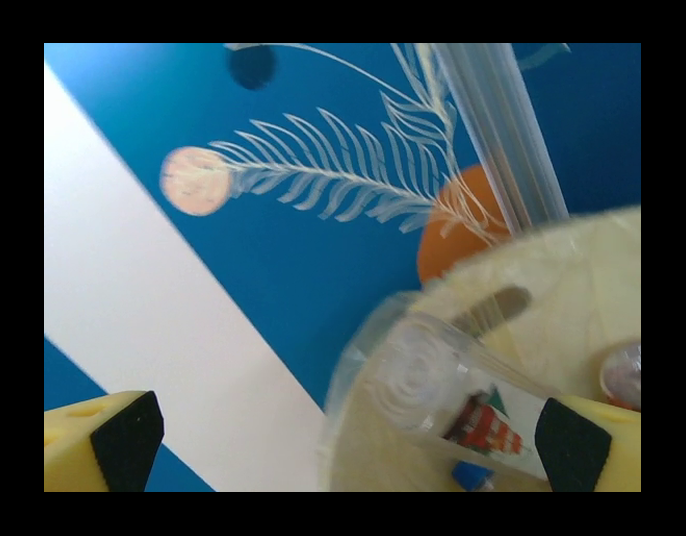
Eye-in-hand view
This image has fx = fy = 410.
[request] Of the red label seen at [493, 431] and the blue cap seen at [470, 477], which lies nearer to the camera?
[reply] The red label.
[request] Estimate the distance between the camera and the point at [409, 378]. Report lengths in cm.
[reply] About 21.1 centimeters.
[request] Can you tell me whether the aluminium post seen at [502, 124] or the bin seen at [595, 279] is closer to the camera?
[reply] The bin.
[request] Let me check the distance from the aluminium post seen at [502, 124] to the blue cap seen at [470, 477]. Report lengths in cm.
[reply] About 27.4 centimeters.
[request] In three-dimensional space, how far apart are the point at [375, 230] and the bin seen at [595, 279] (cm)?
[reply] About 17.0 centimeters.
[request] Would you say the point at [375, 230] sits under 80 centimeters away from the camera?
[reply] Yes.
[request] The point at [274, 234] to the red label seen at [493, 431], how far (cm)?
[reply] About 21.3 centimeters.
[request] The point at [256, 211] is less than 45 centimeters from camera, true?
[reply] Yes.
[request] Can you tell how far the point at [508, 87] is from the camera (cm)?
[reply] About 32.5 centimeters.
